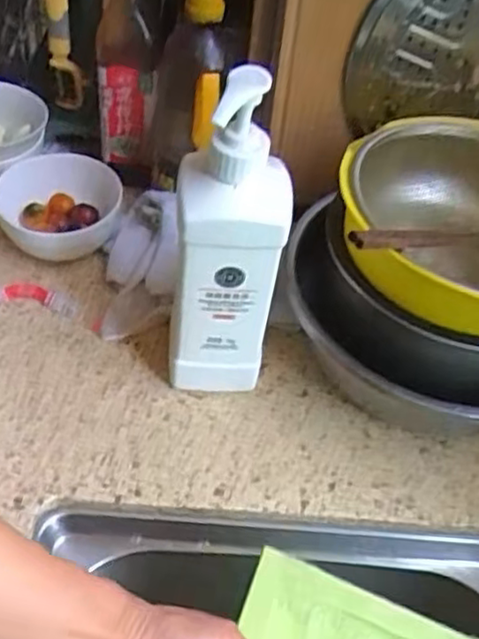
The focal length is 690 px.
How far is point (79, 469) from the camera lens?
0.560m

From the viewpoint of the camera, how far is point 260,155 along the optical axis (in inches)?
18.43

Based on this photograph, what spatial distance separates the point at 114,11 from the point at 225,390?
383 millimetres

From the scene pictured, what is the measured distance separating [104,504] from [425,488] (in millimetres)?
265

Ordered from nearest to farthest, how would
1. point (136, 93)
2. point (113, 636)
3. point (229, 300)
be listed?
1. point (113, 636)
2. point (229, 300)
3. point (136, 93)

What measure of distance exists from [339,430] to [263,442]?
0.069m

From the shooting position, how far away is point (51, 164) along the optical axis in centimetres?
71.7

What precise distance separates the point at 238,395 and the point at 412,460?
160 mm

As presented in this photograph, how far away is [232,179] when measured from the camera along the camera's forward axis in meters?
0.463

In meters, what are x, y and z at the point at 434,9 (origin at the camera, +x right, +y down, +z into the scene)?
(0.171, -0.272, 0.615)

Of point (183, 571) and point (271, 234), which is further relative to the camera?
point (183, 571)

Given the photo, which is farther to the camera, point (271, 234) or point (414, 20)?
point (414, 20)

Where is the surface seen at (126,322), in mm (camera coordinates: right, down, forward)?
(-107, 3, 653)

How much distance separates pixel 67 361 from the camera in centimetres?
63.1

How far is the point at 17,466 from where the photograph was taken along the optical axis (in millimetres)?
555

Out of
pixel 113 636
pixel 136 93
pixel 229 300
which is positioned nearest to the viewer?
pixel 113 636

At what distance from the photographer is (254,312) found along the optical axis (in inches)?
21.50

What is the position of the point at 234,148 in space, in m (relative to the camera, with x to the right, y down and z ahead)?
(-0.003, -0.112, 0.454)

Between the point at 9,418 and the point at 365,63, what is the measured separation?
0.463 metres

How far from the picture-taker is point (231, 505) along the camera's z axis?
1.829 feet

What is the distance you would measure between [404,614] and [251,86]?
14.91 inches

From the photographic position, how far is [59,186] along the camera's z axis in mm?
724

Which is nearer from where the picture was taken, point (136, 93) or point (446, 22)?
point (446, 22)
